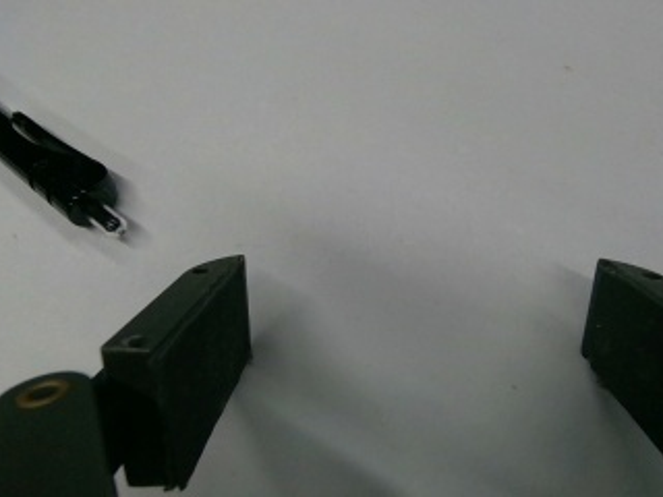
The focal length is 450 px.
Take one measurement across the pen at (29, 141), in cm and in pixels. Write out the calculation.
Real size: about 1.4 cm
Opposite edges: (10, 166), (42, 127)
Apparent size = sqrt((42 - 10)^2 + (166 - 127)^2) = 50 px
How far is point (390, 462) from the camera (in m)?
0.091
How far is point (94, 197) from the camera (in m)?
0.114
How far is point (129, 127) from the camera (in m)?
0.137
